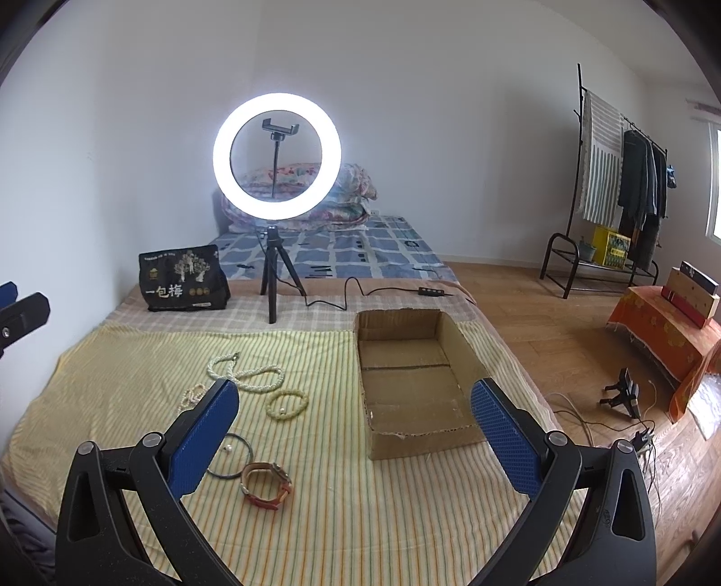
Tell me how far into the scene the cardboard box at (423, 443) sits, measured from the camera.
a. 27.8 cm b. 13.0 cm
a
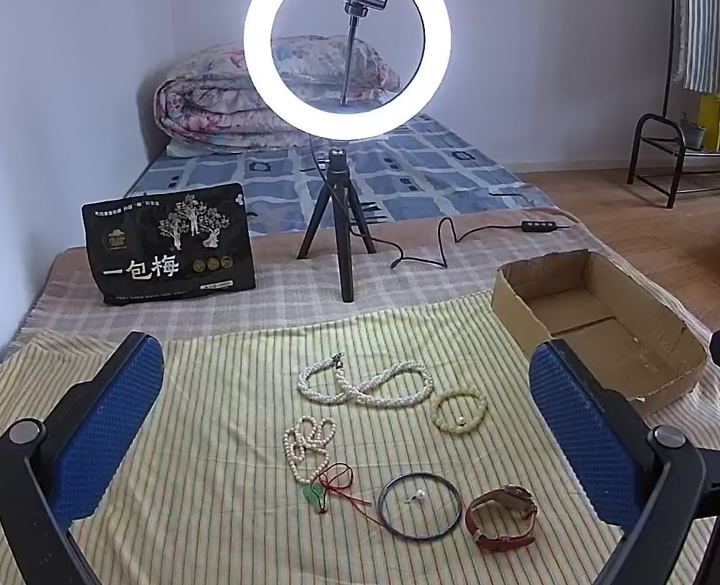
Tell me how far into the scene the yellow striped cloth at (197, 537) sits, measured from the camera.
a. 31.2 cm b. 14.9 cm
a
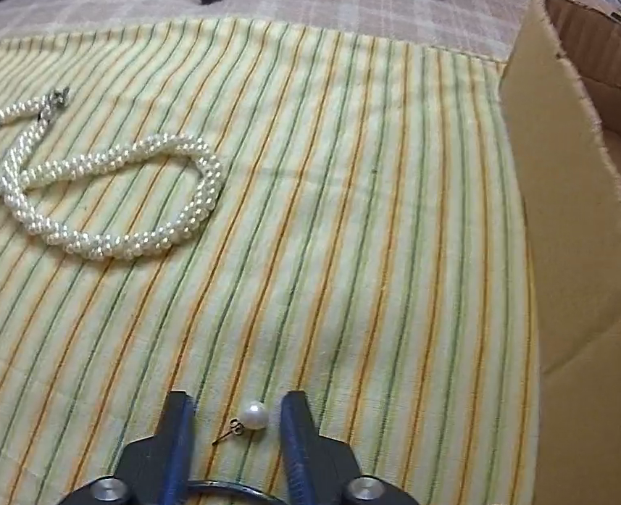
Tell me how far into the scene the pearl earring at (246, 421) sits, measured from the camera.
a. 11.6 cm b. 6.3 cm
a
